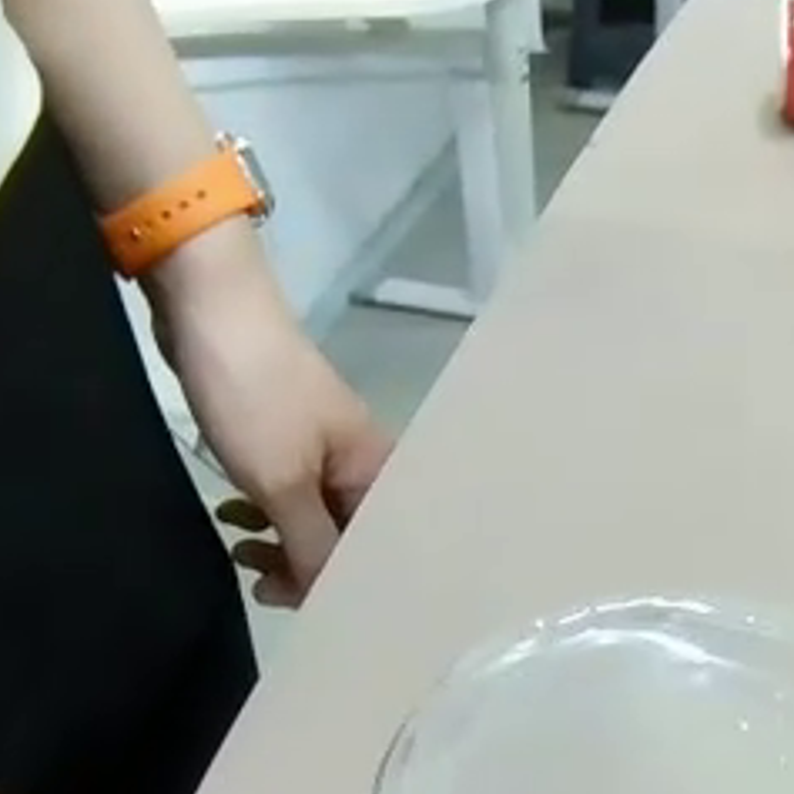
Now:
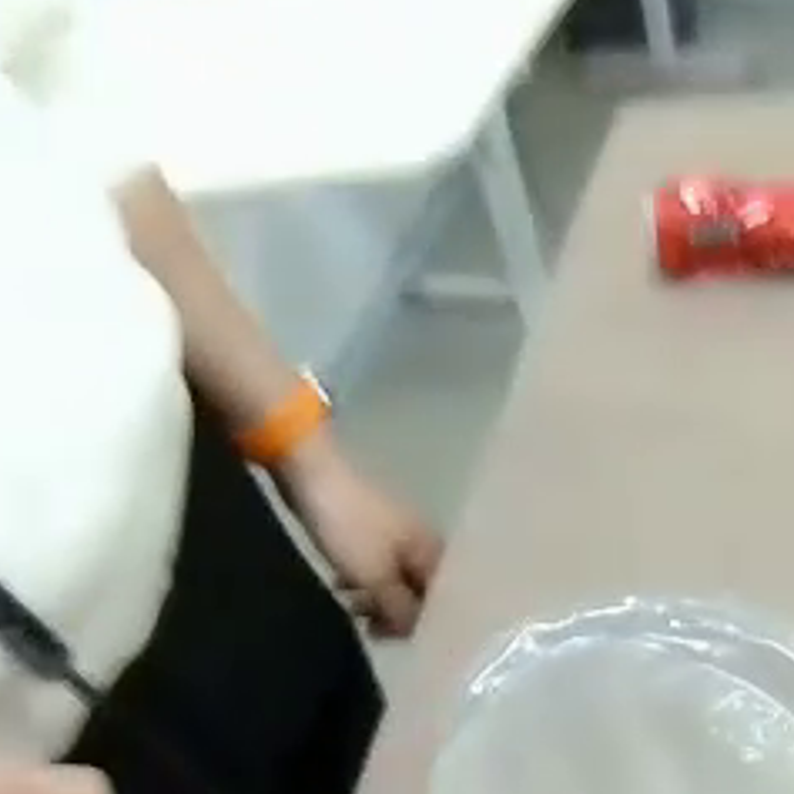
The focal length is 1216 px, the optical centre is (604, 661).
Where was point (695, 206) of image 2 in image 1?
out of view
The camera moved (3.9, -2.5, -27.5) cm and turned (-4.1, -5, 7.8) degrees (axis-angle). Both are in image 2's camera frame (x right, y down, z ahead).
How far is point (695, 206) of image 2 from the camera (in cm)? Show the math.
Match in image 1: out of view, so can't triangulate
Depth ≈ 66.4 cm
